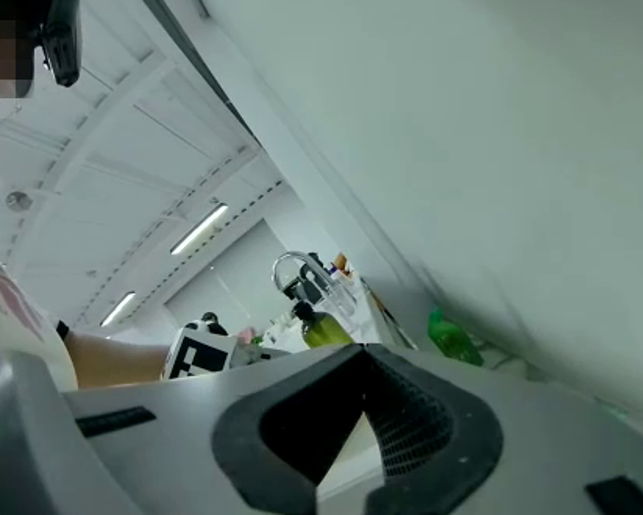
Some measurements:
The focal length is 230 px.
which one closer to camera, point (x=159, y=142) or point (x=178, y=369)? In the comparison between point (x=159, y=142) and point (x=178, y=369), the closer to the camera is point (x=178, y=369).
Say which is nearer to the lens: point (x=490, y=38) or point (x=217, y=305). Measured from the camera, the closer of point (x=490, y=38) and point (x=217, y=305) is point (x=490, y=38).
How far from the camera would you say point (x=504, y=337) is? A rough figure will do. The z-distance from the camera to point (x=504, y=337) is 0.5 meters.
